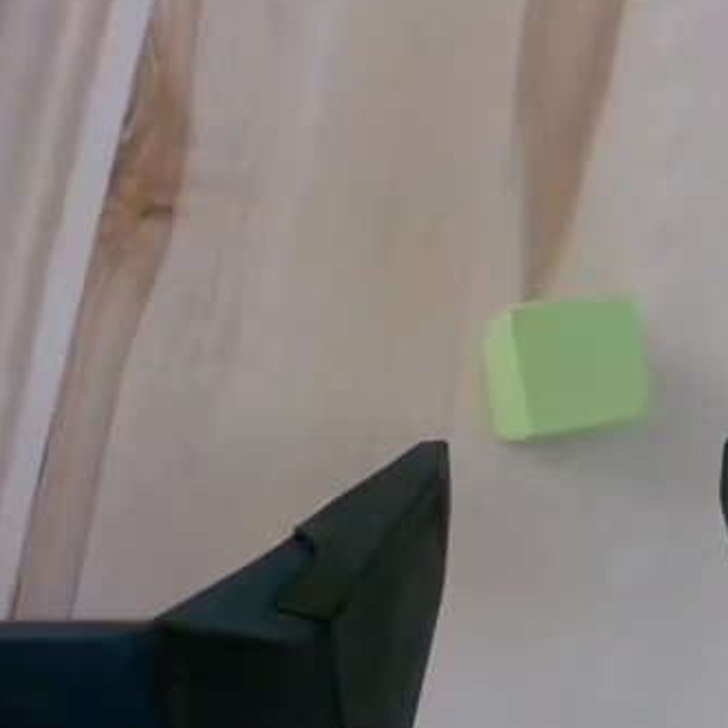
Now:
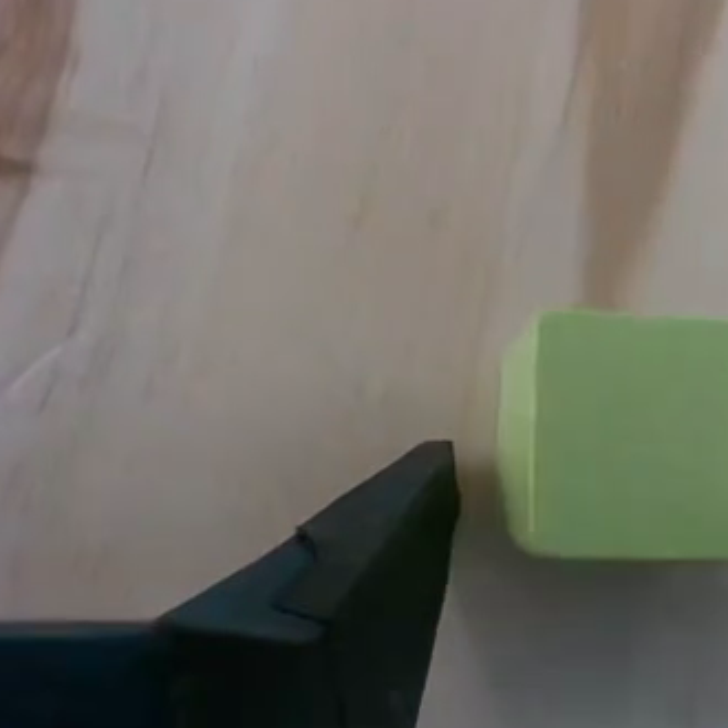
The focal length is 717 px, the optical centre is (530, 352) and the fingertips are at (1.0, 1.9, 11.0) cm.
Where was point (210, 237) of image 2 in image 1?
[290, 252]
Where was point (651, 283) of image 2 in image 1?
[571, 271]
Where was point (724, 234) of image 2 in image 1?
[616, 236]
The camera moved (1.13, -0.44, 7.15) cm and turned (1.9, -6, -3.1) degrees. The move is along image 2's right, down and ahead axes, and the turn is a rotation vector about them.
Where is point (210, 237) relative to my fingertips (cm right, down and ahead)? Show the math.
In image 1: (290, 252)
Lens distortion: small
Without the rotation = (290, 252) rotated by (-1.9, 6, 3.1) degrees = (377, 268)
Disparity in x = 377 - 210 = 167 px
Pixels from centre = 377 - 530 = -153 px
Depth = (focal length * move right - pixels from centre * move ahead) / disparity = (717 * 1.13 - (-153) * 7.15) / 167 = (810.21 - (-1093.95)) / 167 = 1904.16 / 167 = 11.4 cm
Right of the camera = (x - centre x) * depth / focal length = (210 - 530) * 11.4 / 717 = -5.1 cm
Down from the camera = (y - centre y) * depth / focal length = (237 - 352) * 11.4 / 717 = -1.8 cm
Offset = (right, down, depth) - fingertips = (-5.1, -1.8, 11.4) - (1.0, 1.9, 11.0) = (-6.1, -3.7, 0.4) cm
Between the fingers? no
